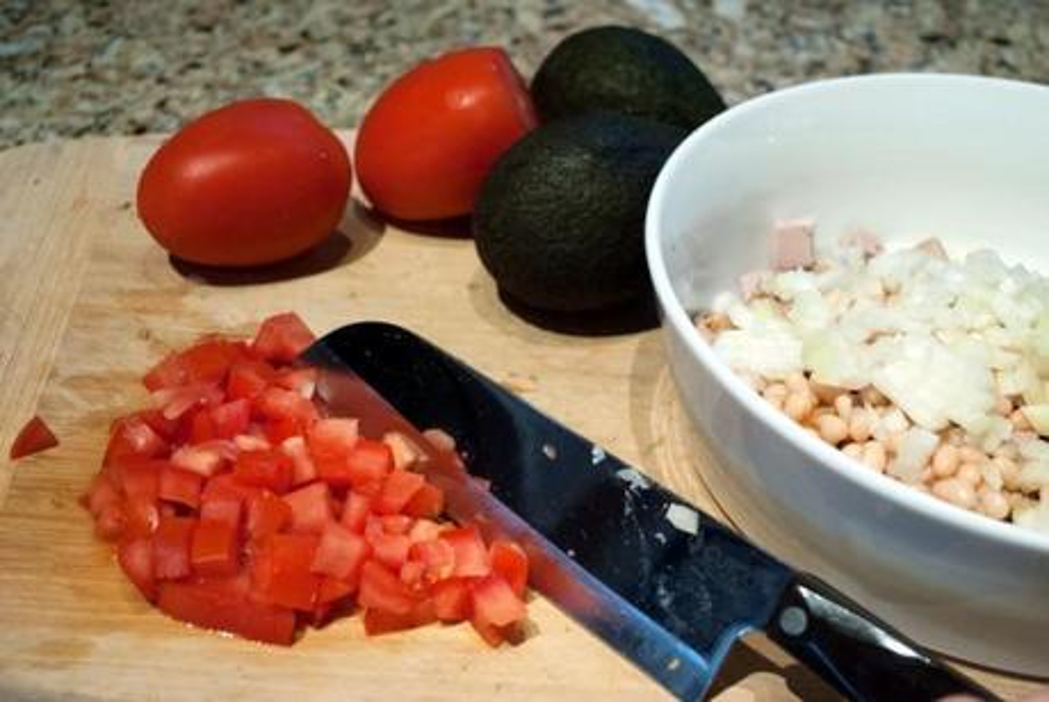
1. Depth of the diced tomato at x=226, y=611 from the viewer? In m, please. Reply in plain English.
In camera coordinates, the diced tomato at x=226, y=611 has a depth of 0.572 metres.
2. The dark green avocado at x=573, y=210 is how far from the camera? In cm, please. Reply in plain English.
In camera coordinates, the dark green avocado at x=573, y=210 has a depth of 64.1 centimetres.
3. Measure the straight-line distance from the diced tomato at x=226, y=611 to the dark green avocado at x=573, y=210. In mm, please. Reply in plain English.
In the real scene, the diced tomato at x=226, y=611 and the dark green avocado at x=573, y=210 are separated by 175 millimetres, point to point.
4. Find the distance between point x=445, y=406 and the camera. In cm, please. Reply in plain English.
From the lens, point x=445, y=406 is about 62.3 centimetres away.
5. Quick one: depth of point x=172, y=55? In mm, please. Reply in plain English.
Point x=172, y=55 sits 866 millimetres from the camera.
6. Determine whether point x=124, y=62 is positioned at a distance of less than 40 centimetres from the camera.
no
